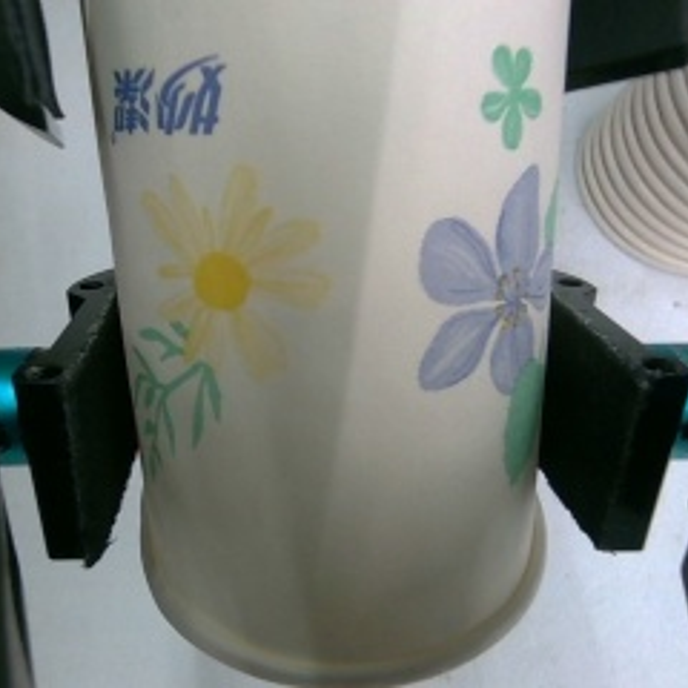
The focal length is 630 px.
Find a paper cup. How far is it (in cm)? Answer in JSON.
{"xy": [328, 331], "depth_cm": 7.0}
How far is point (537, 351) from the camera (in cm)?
8.2
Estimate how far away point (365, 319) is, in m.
0.070
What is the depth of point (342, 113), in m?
0.063
